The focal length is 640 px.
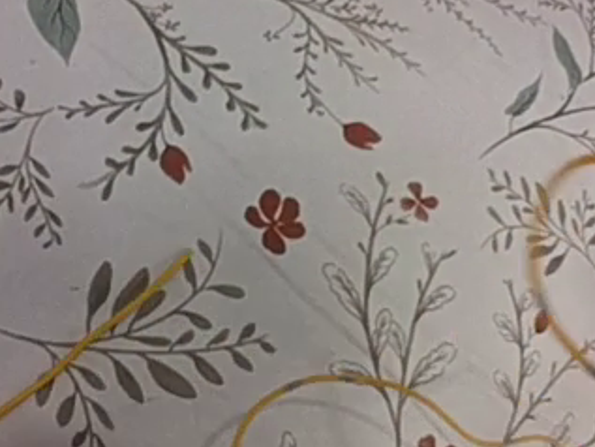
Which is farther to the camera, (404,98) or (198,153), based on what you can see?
(404,98)

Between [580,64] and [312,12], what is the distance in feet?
0.38

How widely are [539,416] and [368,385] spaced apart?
0.06 meters

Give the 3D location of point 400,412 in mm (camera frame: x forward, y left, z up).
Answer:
(168, -28, -52)

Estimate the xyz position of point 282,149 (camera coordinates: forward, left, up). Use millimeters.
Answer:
(181, 4, 21)

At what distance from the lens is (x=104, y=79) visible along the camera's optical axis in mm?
169

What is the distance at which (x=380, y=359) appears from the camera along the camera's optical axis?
0.17 meters

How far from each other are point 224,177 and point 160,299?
0.124ft

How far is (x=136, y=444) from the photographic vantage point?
0.14m

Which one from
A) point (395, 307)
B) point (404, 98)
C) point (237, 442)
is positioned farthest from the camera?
point (404, 98)

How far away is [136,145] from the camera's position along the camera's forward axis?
0.17 metres

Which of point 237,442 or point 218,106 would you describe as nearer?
point 237,442

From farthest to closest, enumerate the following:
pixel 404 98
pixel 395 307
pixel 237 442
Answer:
pixel 404 98 > pixel 395 307 > pixel 237 442

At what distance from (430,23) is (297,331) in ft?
0.39

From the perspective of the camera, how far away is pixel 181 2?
0.18m

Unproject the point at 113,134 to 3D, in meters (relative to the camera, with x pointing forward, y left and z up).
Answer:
(0.166, 0.049, 0.024)

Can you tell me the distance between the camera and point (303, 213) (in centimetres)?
17.7

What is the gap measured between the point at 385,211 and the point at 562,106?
0.302 ft

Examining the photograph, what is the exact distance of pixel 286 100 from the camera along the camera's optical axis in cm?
18.6

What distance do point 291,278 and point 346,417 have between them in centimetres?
4.0

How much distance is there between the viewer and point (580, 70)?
0.23 meters

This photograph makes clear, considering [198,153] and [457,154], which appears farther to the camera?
[457,154]

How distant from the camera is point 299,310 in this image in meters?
0.17
